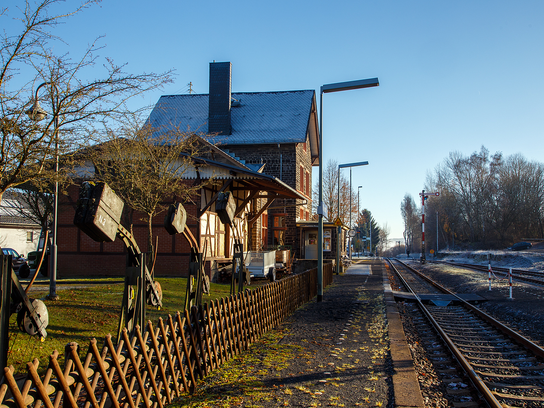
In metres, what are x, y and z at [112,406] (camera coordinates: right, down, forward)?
(-1.32, 1.68, 3.55)

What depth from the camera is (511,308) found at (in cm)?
1162

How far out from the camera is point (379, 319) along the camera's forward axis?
9.93 meters

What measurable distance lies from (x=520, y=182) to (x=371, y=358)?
61.0 m

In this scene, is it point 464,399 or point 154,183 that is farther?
point 154,183

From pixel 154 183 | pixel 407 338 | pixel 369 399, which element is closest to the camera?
pixel 369 399

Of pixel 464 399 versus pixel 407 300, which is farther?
pixel 407 300

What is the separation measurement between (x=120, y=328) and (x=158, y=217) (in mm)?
11960

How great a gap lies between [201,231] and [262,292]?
9.09 meters

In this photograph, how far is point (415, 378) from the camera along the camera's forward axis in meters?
5.35

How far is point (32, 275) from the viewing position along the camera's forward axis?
19285 millimetres

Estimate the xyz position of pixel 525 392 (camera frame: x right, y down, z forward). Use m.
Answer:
(3.17, 2.36, 5.27)

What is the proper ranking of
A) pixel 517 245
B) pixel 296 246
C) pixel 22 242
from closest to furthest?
pixel 296 246, pixel 22 242, pixel 517 245

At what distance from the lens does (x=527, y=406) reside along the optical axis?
482 cm

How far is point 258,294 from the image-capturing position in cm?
781

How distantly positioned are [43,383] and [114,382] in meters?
1.32

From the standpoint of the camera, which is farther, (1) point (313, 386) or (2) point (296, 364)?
(2) point (296, 364)

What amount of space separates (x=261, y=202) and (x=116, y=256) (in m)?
9.59

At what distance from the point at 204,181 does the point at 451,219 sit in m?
64.0

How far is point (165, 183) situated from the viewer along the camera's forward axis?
11.5 metres

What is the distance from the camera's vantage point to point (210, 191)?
17.7 metres

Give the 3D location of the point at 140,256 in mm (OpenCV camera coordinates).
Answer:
(-1774, 715, 5794)

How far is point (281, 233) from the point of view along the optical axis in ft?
90.9
